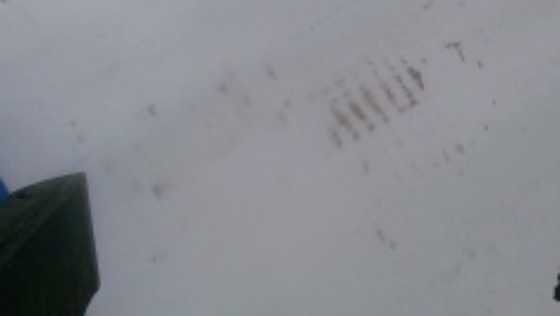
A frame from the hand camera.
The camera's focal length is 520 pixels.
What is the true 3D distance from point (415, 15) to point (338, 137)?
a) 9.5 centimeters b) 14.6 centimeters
a)
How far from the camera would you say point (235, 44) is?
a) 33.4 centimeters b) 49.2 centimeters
a)
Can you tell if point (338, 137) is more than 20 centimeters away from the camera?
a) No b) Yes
b)
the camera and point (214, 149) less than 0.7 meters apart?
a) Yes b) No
a)
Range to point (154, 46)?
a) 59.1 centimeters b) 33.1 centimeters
b)
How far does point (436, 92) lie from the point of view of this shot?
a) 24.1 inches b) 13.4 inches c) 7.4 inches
b)
